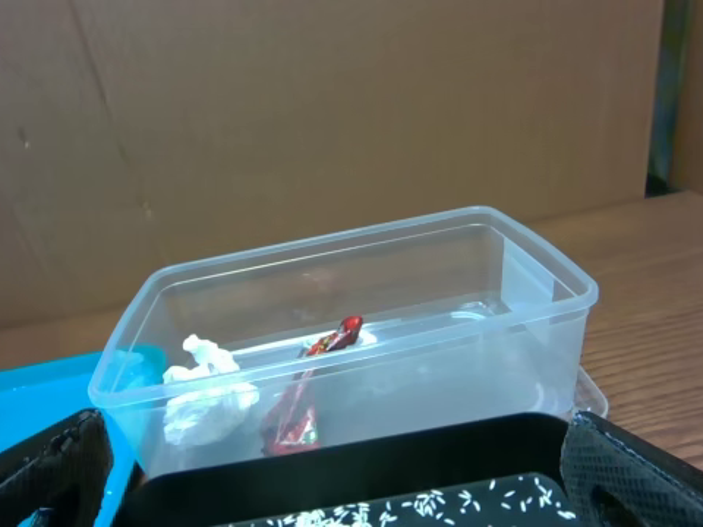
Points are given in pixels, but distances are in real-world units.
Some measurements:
Estimate the distance that separates the spot at pixel (344, 429) and the spot at pixel (573, 488). Reply in plain English.
They're about 8.4 inches apart.
the depth at the spot at pixel (404, 214)? Reply in plain English.
The spot at pixel (404, 214) sits about 24.7 inches away.
depth from camera for the spot at pixel (170, 245)
Reply in plain English.
It's about 23.4 inches away.
Work out how far the spot at pixel (172, 346) is from the camera's viewpoint. Reply in plain English.
15.8 inches from the camera.
Need to know if the spot at pixel (117, 300) is further from the camera than the spot at pixel (646, 385). Reply YES or NO.
YES
How far away does the spot at pixel (573, 488) sit from the point where this was shot? Reply in plain English.
3.7 inches.
